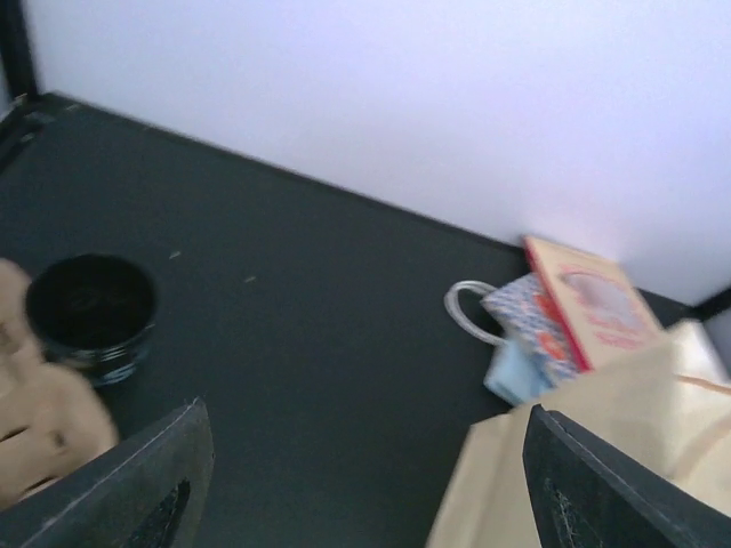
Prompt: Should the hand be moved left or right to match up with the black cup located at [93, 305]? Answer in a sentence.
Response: I'd say left.

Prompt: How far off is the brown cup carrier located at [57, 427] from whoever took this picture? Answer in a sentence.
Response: The depth is 33.2 cm.

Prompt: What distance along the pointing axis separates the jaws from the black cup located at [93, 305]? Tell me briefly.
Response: 25.1 cm forward.

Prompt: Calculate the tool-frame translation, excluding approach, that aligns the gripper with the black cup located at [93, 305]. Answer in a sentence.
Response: You'd move 23.4 cm left and 11.1 cm down.

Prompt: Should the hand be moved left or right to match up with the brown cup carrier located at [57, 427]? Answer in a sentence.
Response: That's left.

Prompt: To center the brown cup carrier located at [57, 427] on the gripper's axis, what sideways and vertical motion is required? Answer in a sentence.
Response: Go 23.5 cm left and 17.4 cm down.

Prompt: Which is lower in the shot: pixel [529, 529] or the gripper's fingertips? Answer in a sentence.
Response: In the shot, pixel [529, 529] appears lower than the gripper's fingertips.

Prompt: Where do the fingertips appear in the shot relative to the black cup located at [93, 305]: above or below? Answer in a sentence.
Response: In the shot, the fingertips are below the black cup located at [93, 305].

